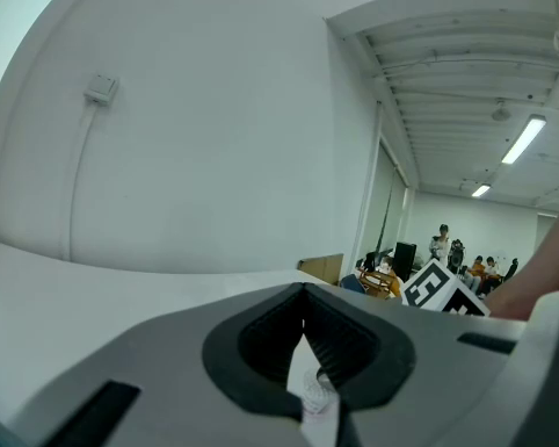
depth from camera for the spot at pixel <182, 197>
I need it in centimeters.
Roughly 55.8 centimeters.

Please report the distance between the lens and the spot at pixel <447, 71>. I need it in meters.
Roughly 0.788 meters.

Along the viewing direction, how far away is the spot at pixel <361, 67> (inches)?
Roughly 42.0 inches.

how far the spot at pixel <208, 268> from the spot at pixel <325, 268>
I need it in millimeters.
Roughly 911 millimeters.

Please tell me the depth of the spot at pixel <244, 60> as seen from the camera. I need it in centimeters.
Roughly 52.7 centimeters.

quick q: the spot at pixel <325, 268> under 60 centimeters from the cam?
No.

